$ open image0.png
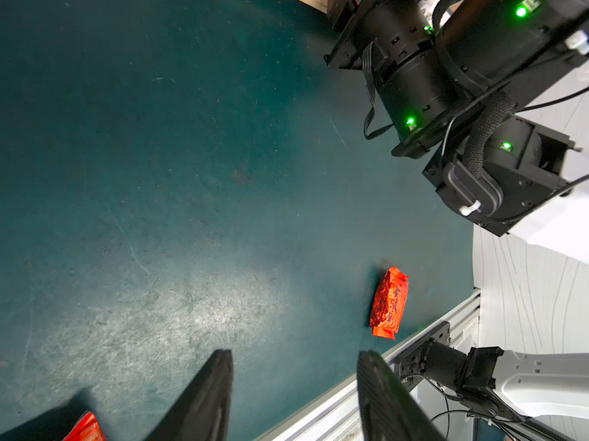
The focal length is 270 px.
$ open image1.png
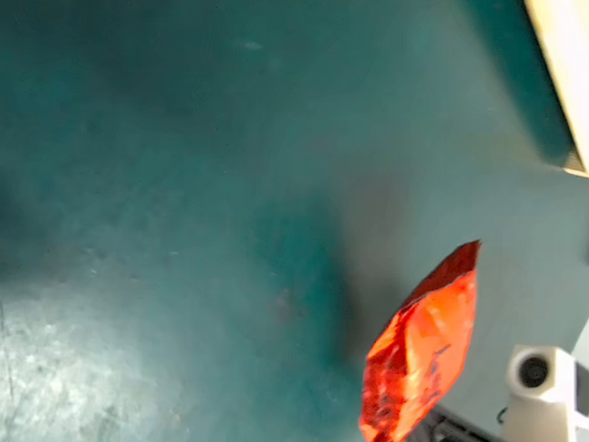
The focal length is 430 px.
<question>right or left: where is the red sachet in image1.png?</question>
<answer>right</answer>
